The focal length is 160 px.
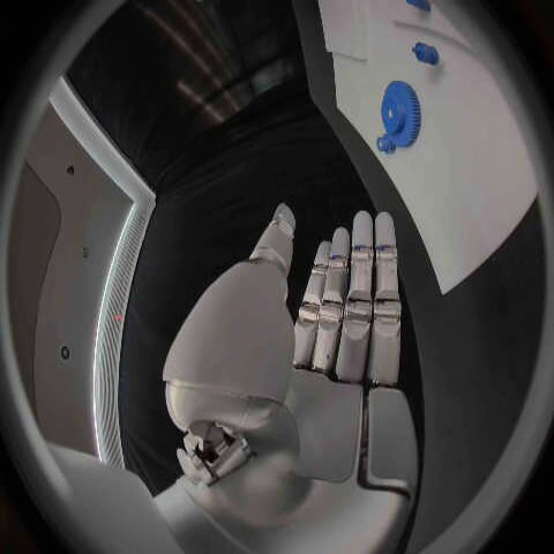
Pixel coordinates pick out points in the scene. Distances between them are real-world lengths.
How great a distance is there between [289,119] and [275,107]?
15.6 centimetres

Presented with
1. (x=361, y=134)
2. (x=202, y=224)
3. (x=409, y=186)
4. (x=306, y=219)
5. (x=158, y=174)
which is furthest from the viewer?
(x=158, y=174)

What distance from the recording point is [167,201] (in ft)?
4.019

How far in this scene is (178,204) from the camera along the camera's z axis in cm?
113.5

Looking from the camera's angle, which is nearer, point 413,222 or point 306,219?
point 413,222

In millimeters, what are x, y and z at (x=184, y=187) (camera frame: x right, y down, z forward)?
(-870, -649, 1191)

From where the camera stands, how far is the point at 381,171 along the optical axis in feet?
0.637

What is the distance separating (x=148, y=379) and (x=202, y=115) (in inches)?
64.81

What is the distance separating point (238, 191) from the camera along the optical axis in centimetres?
94.4

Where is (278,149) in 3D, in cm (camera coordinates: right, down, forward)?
(-0.5, -71.2, 96.3)

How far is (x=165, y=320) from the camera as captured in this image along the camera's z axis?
815mm

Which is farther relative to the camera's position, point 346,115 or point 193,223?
point 193,223

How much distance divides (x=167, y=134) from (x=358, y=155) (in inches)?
62.91

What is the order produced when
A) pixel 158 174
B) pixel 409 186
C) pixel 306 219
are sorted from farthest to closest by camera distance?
pixel 158 174, pixel 306 219, pixel 409 186

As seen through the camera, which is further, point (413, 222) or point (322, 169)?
point (322, 169)

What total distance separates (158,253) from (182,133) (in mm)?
882

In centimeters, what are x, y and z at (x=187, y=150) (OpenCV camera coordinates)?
(-87.7, -96.2, 116.2)

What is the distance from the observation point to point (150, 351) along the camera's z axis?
783 millimetres

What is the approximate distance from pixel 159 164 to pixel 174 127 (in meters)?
0.396

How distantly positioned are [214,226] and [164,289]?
488 mm

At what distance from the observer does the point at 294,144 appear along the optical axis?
93.9cm

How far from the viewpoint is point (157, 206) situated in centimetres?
128.4

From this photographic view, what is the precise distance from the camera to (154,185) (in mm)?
1321
